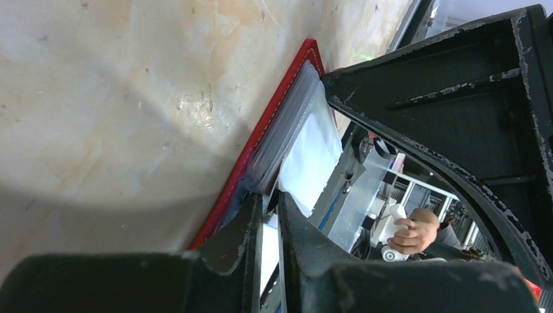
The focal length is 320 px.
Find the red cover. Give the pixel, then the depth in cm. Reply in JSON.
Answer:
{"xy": [270, 111], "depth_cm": 14.1}

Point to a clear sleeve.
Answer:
(299, 127)

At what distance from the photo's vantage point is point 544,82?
11.1 cm

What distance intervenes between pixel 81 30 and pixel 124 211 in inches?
1.95

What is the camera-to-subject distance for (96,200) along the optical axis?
0.259ft

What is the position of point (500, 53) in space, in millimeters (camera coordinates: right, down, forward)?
(88, -41, 126)

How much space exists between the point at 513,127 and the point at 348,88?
0.067m

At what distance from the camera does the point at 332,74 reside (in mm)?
155

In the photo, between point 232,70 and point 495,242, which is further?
point 495,242

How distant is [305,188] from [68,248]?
0.413 feet

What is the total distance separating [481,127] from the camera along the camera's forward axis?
128mm

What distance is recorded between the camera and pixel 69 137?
66 millimetres

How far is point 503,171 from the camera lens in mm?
124

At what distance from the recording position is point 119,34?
0.067 m

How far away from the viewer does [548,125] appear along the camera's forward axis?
110 millimetres

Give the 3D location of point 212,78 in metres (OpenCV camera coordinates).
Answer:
(-0.020, -0.025, 0.100)

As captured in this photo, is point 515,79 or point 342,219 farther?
point 342,219

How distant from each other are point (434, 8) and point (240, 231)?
16.61 inches

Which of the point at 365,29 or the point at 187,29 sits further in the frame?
the point at 365,29
